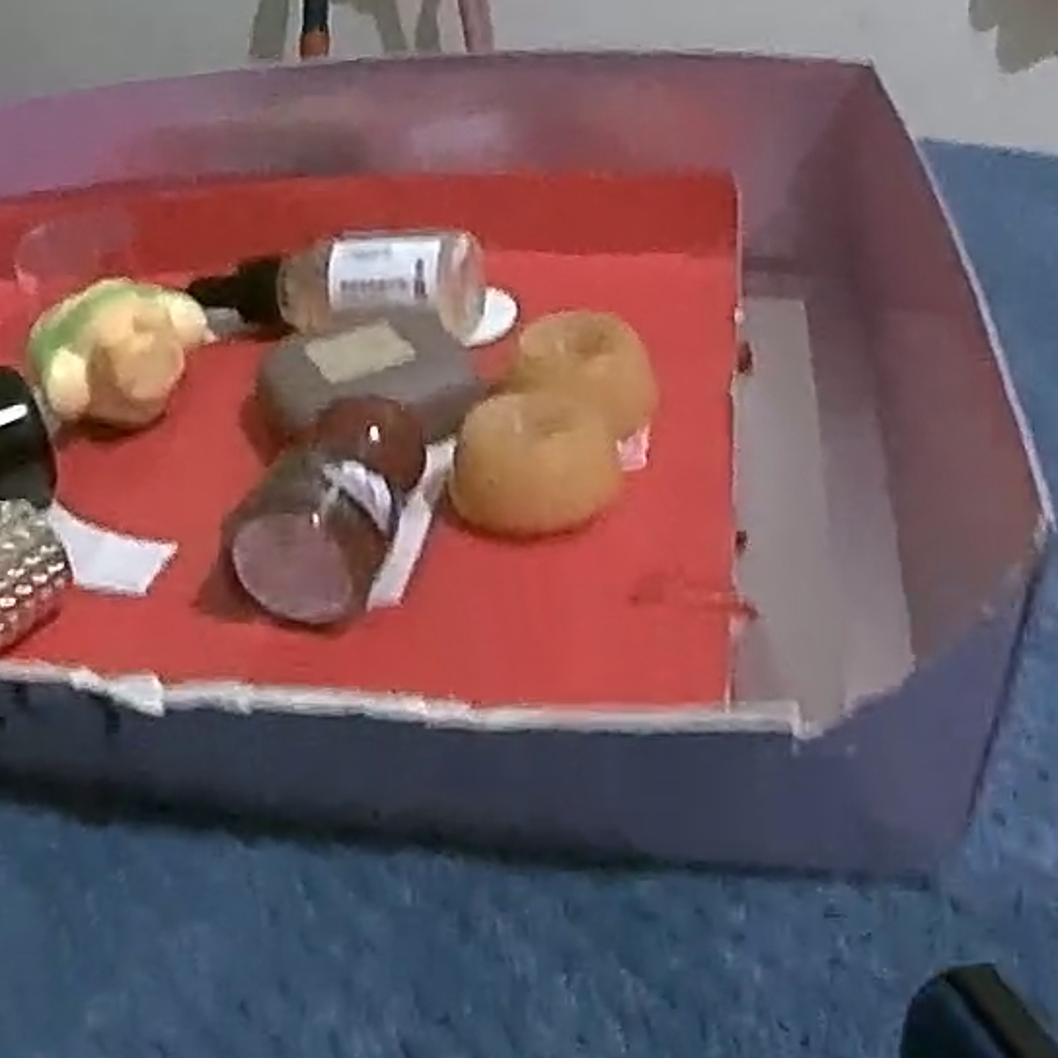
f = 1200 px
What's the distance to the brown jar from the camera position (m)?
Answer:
0.219
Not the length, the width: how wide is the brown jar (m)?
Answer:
0.027
